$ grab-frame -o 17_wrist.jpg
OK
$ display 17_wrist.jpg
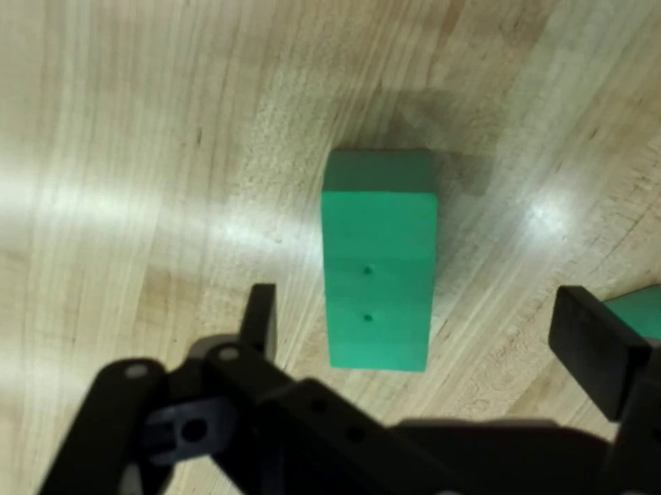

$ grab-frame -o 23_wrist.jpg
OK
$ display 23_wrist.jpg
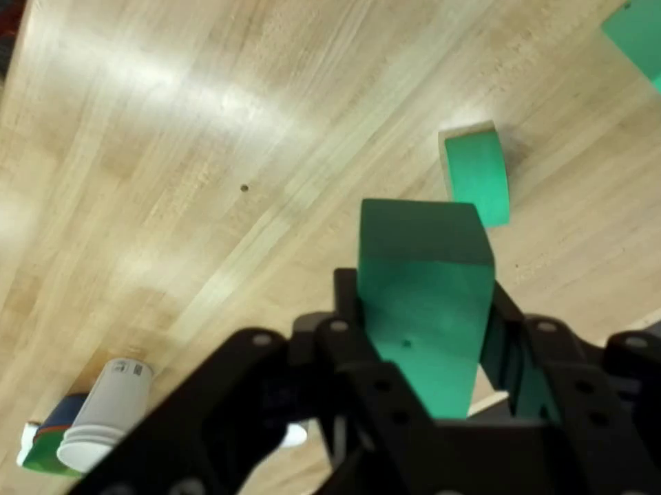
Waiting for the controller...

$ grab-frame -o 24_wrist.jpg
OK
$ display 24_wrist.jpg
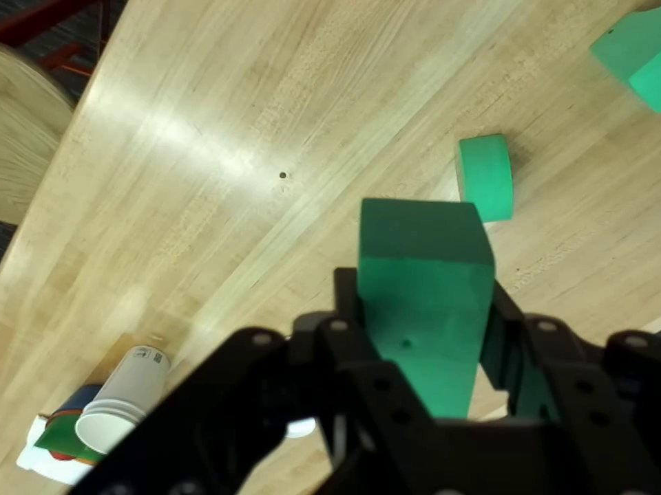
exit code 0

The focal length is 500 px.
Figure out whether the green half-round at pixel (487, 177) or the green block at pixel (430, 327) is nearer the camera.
the green block
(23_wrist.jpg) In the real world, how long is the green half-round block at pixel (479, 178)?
74 mm
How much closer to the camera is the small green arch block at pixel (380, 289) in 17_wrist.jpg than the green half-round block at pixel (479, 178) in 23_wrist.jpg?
174 mm
